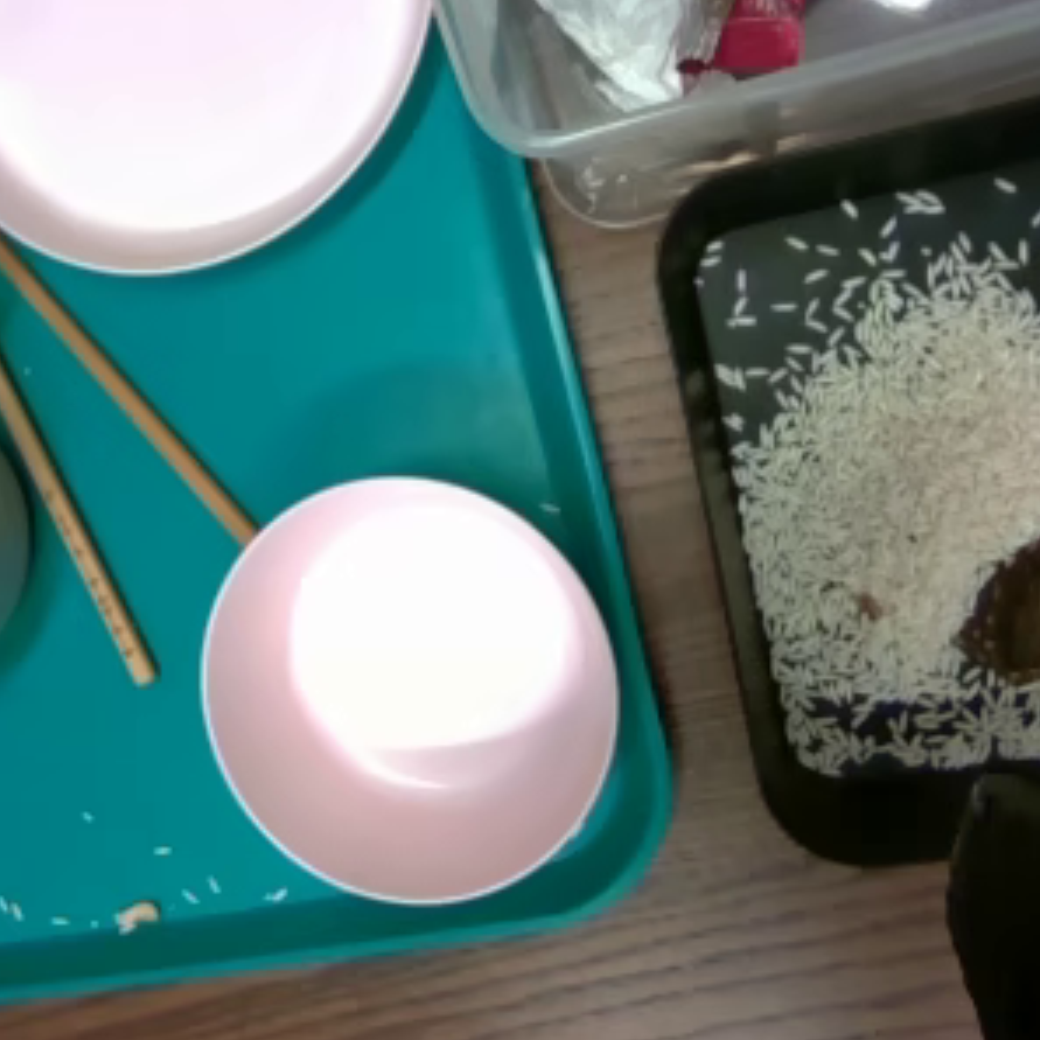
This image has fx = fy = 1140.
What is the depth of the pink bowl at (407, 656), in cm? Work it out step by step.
Real size ~ 11.8 cm
Opposite edges: (411, 481), (411, 901)
Size in the image = 901 - 481 = 420 px
Depth = focal length * real size / size in the image = 1140 * 11.8 / 420 = 32.0 cm
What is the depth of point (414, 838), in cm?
33.6
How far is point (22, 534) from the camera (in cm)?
38.7
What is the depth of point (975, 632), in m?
0.31
